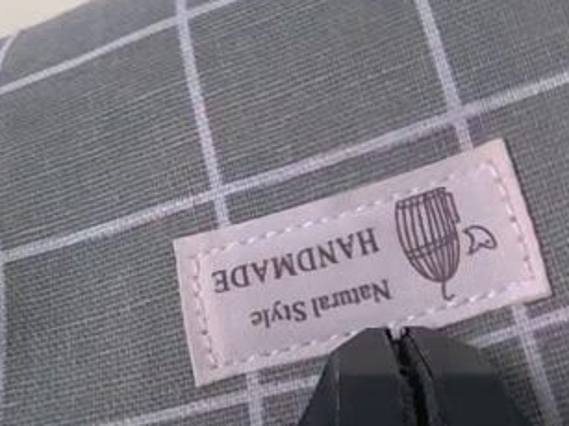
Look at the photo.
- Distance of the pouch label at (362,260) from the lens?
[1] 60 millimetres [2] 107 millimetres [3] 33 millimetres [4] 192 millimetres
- 2
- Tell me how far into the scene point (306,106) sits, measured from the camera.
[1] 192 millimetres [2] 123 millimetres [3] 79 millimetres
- 2
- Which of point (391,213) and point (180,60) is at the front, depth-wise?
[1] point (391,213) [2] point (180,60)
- 1
